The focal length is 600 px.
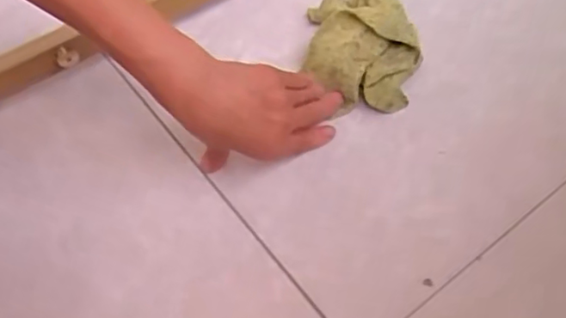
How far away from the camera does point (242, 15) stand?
1.904 feet

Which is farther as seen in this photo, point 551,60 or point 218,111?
point 551,60

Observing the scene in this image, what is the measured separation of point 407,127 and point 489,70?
0.094 meters

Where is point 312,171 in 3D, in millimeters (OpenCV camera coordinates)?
(26, 11, 507)

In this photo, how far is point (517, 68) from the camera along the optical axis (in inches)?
21.32

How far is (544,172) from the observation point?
495 millimetres

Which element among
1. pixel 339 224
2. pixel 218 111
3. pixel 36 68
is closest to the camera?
pixel 218 111

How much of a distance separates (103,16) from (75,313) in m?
0.233

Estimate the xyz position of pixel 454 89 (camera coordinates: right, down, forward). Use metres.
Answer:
(0.154, -0.061, 0.536)

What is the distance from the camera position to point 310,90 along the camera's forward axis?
0.516 metres

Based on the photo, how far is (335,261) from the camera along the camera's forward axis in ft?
1.538

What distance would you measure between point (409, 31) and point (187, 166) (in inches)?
8.77

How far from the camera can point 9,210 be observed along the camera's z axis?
512 millimetres

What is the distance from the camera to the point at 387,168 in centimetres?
50.5

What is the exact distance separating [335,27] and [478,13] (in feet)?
0.510

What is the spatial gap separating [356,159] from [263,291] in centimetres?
13.7

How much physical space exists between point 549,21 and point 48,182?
1.562 ft

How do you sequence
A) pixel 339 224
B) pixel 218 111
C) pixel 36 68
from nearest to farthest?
1. pixel 218 111
2. pixel 339 224
3. pixel 36 68

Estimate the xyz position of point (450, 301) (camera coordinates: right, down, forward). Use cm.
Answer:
(12.9, 10.9, 44.9)

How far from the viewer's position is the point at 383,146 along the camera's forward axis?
1.686ft

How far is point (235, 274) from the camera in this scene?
47.1 cm

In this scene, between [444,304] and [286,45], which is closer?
[444,304]
